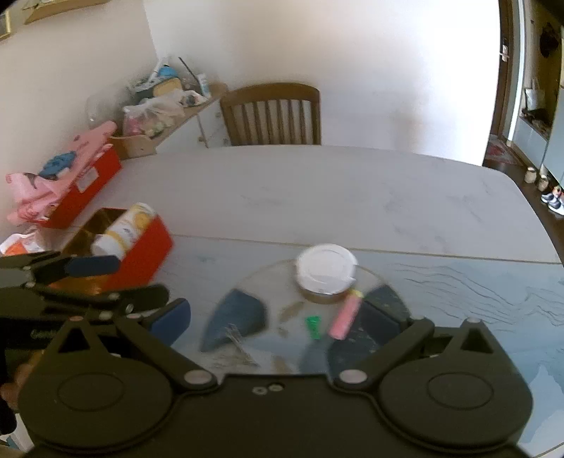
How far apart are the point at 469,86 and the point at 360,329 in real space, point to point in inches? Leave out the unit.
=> 47.0
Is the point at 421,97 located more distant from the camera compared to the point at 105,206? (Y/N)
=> Y.
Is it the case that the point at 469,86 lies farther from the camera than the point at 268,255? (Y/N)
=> Y.
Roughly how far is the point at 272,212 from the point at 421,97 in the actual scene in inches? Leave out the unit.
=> 38.9
